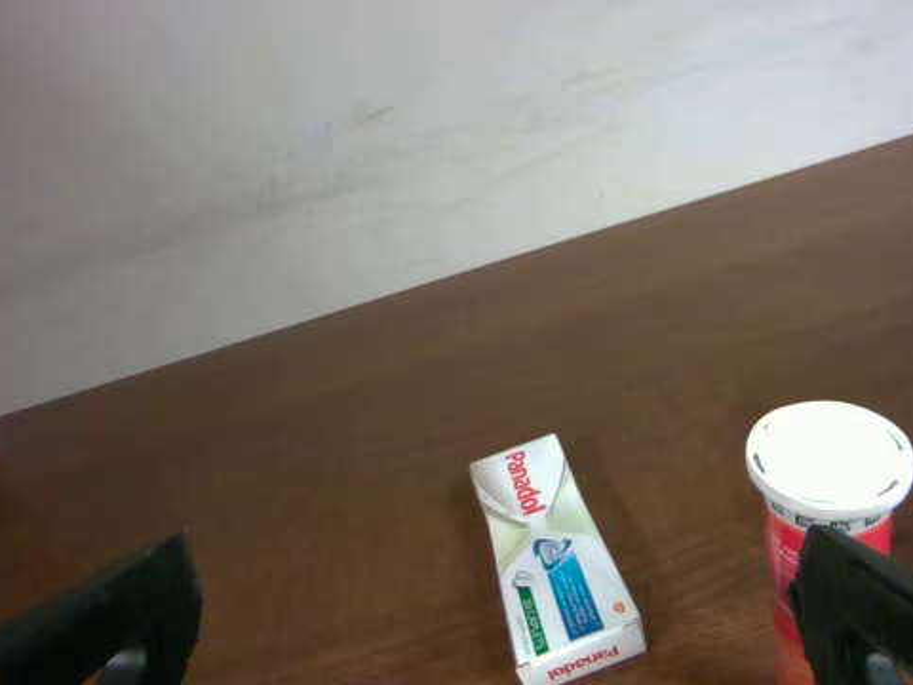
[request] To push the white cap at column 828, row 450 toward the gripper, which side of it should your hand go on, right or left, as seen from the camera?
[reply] right
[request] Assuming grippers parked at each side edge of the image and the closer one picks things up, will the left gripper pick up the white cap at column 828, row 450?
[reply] no
